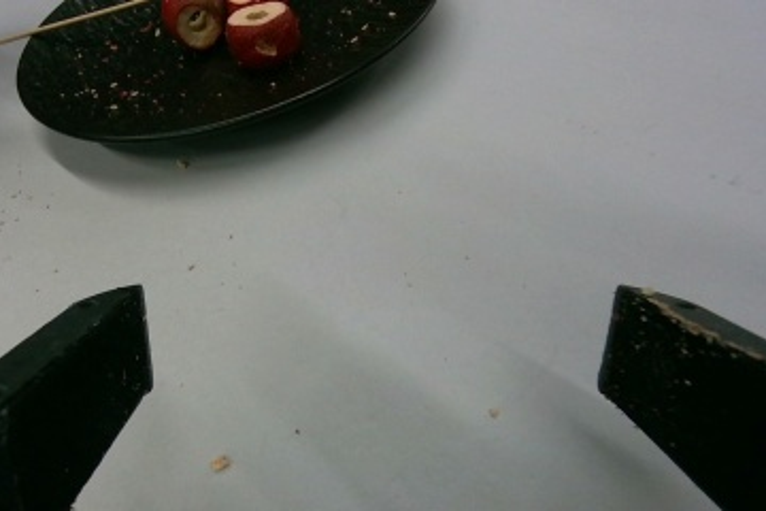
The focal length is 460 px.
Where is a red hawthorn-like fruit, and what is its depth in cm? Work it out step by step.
Location: (260, 26)
Edges: (226, 34), (298, 34)
Apparent span = 298 - 226 = 72 px
Real span ≈ 3.0 cm
Distance from the camera = focal length × real span / apparent span = 460 × 3.0 / 72 = 19.2 cm
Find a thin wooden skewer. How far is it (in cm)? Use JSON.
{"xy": [54, 26], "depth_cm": 24.1}
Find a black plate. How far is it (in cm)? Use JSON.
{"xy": [118, 86], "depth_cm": 21.2}
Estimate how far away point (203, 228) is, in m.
0.17
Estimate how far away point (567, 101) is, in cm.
17.1
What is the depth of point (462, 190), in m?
0.15
